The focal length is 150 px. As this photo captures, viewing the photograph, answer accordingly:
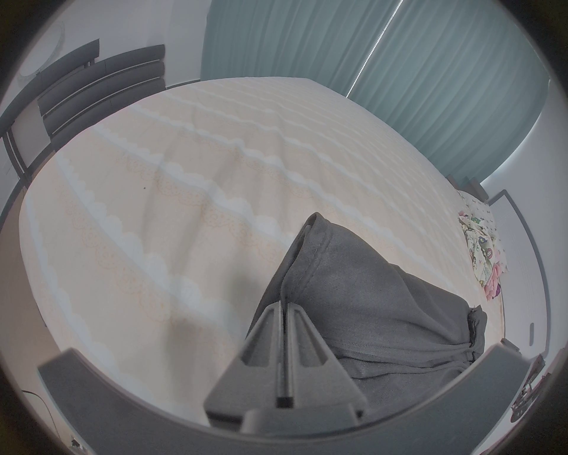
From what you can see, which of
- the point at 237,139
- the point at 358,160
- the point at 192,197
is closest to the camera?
the point at 192,197

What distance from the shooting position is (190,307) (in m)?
0.08

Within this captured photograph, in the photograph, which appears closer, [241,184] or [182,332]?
[182,332]

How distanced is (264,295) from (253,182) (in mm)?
105

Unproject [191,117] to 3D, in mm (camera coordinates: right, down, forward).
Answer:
(-139, -170, 183)

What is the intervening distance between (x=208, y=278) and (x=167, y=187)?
0.09m

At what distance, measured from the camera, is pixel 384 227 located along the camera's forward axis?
0.596 ft

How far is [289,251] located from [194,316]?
3.24 inches

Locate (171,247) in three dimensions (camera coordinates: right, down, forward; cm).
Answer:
(-8.0, 1.4, 9.5)

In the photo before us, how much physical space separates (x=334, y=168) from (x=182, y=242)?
0.684 ft

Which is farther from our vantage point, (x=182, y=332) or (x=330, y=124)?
(x=330, y=124)

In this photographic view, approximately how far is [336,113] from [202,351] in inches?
23.30

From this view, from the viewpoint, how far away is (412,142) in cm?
106.4

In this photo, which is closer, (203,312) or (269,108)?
(203,312)

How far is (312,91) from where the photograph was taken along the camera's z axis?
536 millimetres

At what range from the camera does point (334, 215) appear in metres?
0.16

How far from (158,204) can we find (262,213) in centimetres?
9.0

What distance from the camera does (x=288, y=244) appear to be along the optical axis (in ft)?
0.41

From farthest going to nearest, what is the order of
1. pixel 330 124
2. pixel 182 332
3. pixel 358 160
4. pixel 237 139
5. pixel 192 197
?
pixel 330 124 → pixel 358 160 → pixel 237 139 → pixel 192 197 → pixel 182 332

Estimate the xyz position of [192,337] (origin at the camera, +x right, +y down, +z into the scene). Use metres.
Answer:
(-0.055, 0.067, 0.073)

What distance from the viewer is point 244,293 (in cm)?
9.7

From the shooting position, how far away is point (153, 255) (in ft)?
0.29

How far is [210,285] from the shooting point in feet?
0.30
